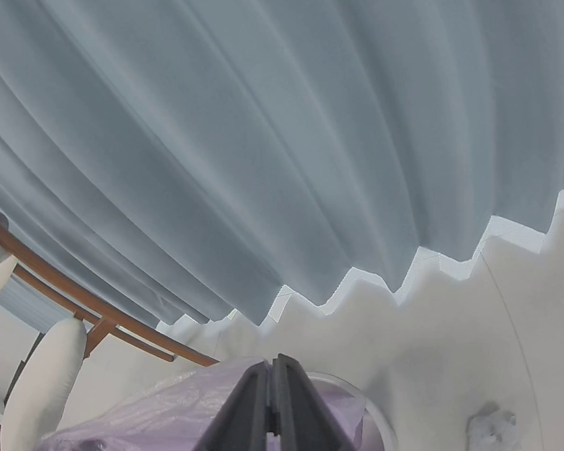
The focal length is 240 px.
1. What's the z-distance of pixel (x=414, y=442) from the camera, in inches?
Maybe 12.0 inches.
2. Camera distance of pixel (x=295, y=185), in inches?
18.2 inches.
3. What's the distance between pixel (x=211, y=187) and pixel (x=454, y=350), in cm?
Around 55.1 centimeters.
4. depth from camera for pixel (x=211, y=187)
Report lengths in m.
Somewhere near 0.411 meters.
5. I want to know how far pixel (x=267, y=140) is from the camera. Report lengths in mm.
The depth is 410 millimeters.
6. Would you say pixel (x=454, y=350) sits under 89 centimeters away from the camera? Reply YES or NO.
YES
